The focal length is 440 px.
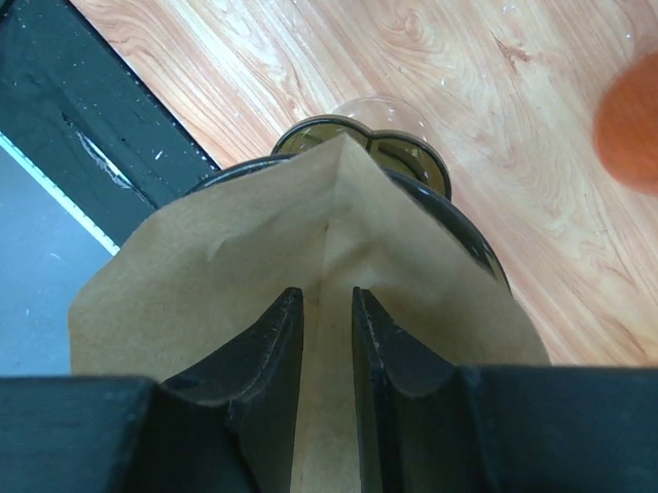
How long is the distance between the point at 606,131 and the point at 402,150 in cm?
17.0

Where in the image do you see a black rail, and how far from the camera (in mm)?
[70, 113], 328 mm

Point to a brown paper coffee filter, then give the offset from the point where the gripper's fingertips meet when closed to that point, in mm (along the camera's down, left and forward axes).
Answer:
(204, 267), offset (-10, 34, -6)

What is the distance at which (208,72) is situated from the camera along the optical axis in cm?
30.3

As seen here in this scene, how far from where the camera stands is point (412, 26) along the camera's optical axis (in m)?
0.271

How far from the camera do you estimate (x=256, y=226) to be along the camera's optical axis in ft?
0.466

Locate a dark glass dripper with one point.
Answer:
(409, 164)

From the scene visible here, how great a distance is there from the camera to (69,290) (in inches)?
15.83

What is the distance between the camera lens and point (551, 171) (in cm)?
29.5

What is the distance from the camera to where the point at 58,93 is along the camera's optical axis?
1.059 feet

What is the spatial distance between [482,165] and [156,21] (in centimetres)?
24.2

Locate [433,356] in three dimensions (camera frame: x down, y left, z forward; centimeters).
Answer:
(2.2, -2.1, 8.7)

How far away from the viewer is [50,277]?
1.310ft

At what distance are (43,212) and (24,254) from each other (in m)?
0.054

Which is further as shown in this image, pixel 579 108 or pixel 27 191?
pixel 27 191

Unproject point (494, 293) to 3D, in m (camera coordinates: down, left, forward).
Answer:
(0.014, -0.050, 0.133)

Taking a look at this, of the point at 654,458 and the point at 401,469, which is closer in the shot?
the point at 654,458

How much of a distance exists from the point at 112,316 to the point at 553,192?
28.2cm

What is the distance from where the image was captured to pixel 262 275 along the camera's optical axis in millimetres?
149

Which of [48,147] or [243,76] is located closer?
[243,76]
